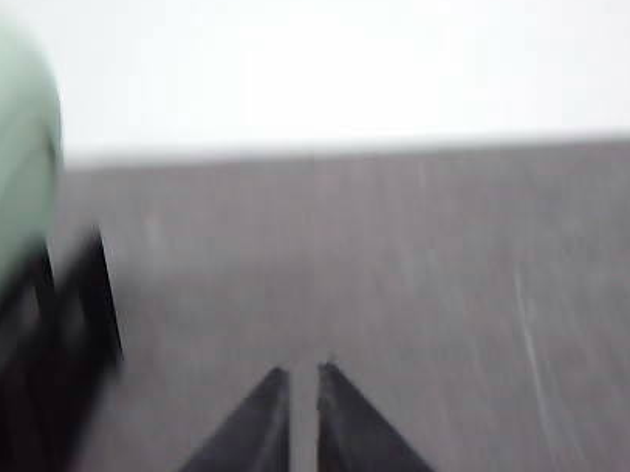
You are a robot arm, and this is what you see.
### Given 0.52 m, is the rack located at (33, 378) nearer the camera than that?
yes

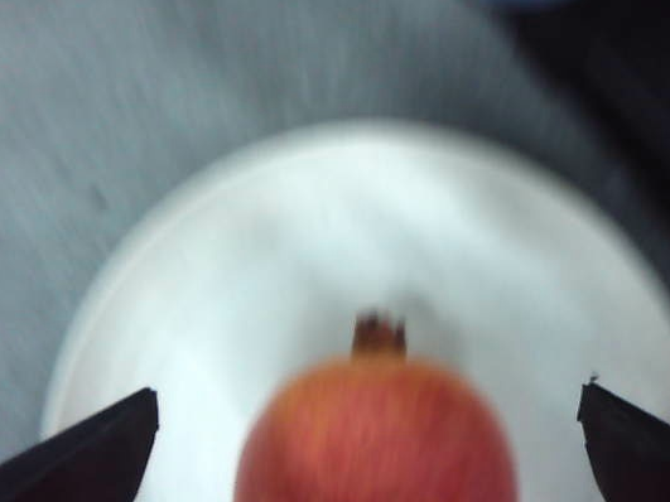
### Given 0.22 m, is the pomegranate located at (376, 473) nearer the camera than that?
yes

